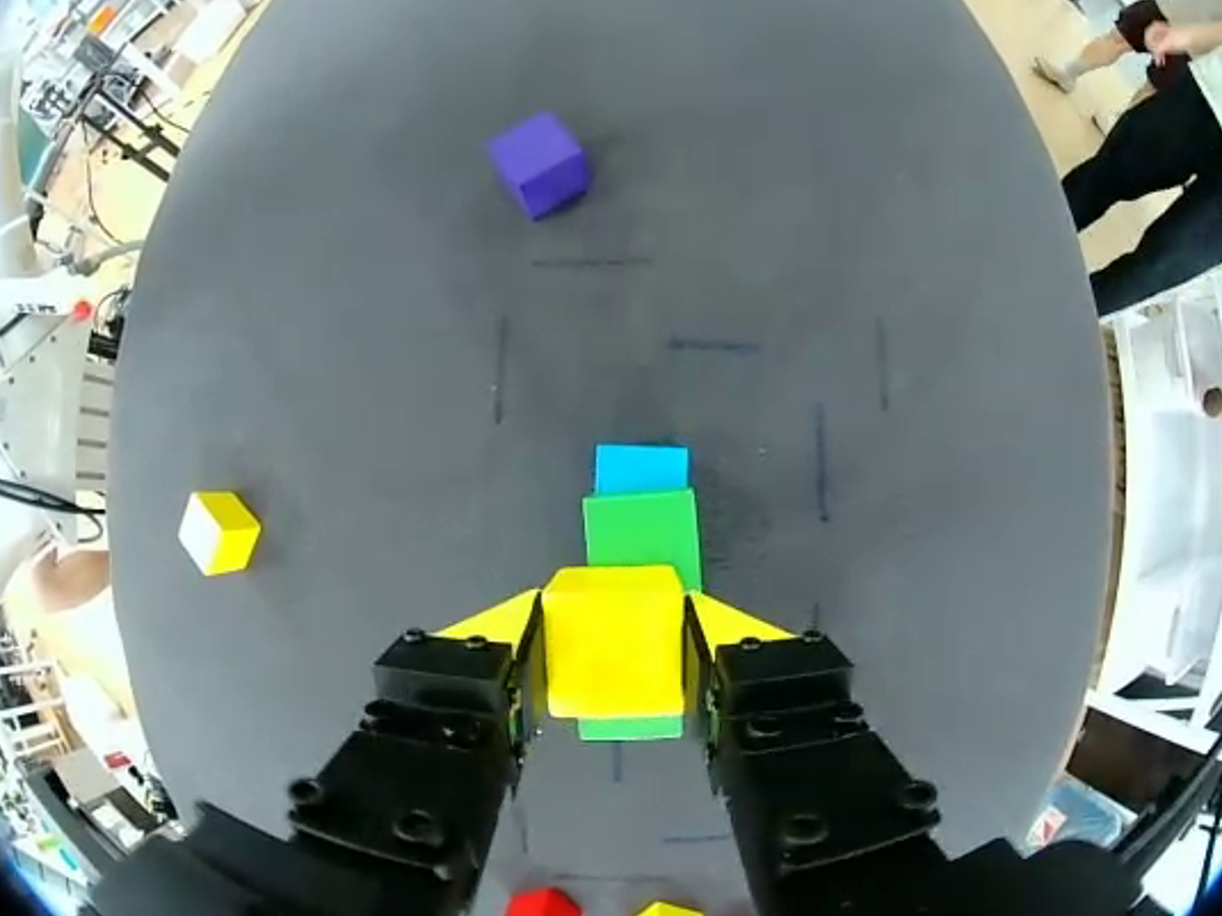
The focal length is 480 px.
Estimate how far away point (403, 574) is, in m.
0.18
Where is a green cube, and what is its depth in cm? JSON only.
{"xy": [645, 528], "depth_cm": 12.7}
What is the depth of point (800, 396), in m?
0.19
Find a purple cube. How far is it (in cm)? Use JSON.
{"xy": [537, 158], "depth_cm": 17.2}
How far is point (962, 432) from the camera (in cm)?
18.5
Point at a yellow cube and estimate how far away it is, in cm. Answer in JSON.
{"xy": [222, 540], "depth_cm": 15.7}
